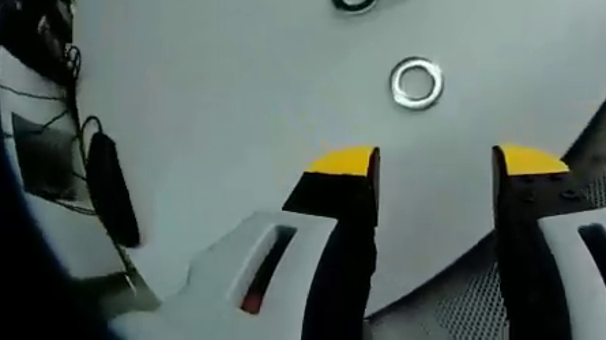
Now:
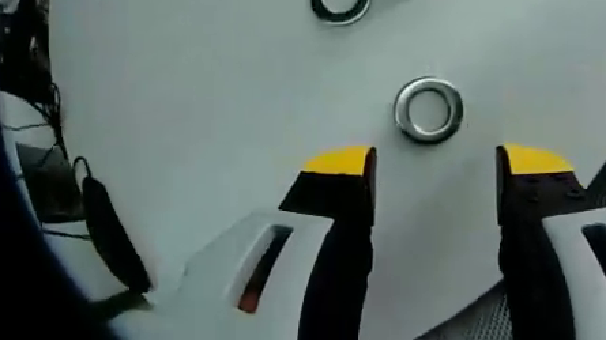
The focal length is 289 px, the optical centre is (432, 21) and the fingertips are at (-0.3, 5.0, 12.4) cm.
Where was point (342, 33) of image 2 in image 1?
[355, 21]
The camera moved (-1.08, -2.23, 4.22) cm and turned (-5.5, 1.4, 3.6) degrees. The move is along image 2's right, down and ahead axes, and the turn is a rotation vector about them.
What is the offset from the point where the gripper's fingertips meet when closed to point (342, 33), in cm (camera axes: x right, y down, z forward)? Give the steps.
Same point in image 1: (355, 21)
Lens distortion: small
Corrected for the turn = (355, 21) rotated by (5.5, -1.4, -3.6) degrees = (346, -2)
Disparity in y = -2 - 33 = -35 px
Pixels from centre = -2 - 21 = -23 px
Depth = (focal length * move down - pixels from centre * move ahead) / disparity = (289 * (-2.23) - (-23) * 4.22) / (-35) = (-644.47 - (-97.06)) / (-35) = -547.41 / (-35) = 15.6 cm
Right of the camera ~ -5.0 cm
Down from the camera ~ 0.7 cm
From the fingertips = (right, down, depth) - fingertips = (-5.0, 0.7, 15.6) - (-0.3, 5.0, 12.4) = (-4.7, -4.3, 3.2) cm
Between the fingers? no
